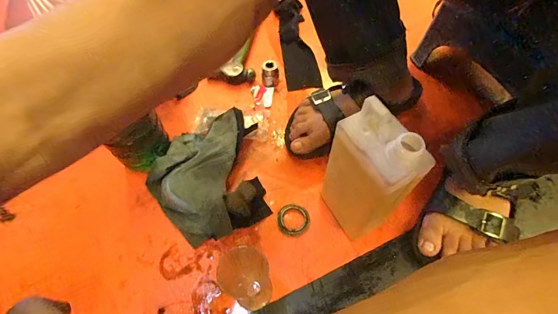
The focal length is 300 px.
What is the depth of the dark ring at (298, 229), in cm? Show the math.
Edge pixels: (276, 220), (310, 220)
Real size ≈ 5.1 cm
Apparent size = 310 - 276 = 34 px
Distance = focal length * real size / apparent size = 300 * 5.1 / 34 = 45.0 cm
